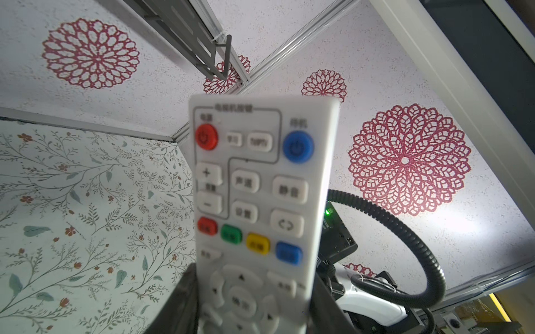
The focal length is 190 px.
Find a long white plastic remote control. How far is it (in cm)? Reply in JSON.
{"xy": [262, 143], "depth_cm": 5.8}
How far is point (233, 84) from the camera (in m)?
0.80
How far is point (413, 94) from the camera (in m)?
0.67
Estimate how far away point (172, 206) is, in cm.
62.0
